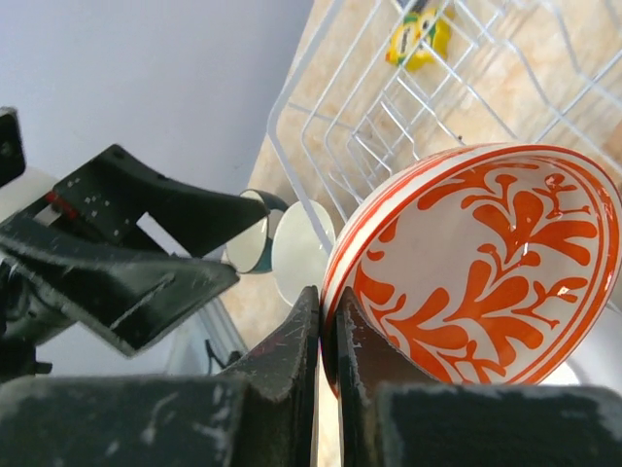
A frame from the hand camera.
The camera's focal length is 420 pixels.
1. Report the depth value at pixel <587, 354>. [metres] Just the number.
0.218
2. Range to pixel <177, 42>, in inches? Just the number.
23.6
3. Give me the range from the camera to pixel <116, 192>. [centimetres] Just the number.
29.4
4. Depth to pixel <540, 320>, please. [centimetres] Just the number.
16.7
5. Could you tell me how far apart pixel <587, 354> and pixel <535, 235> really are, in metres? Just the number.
0.108
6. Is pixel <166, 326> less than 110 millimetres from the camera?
No
